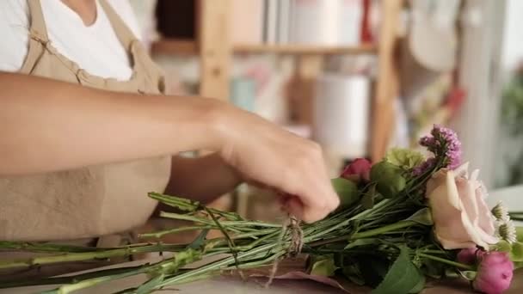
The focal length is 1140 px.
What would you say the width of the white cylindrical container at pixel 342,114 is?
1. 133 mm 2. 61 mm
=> 1
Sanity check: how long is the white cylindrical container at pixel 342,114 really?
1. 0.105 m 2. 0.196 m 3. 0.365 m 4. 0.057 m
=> 2
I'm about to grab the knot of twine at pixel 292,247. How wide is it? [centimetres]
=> 2.2 cm
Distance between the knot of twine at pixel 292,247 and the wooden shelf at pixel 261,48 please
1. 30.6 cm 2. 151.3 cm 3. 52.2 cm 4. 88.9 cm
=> 2
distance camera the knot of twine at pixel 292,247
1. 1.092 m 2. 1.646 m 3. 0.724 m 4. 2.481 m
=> 1
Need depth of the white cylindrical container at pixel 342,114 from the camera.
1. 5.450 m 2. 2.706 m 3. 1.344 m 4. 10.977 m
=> 2
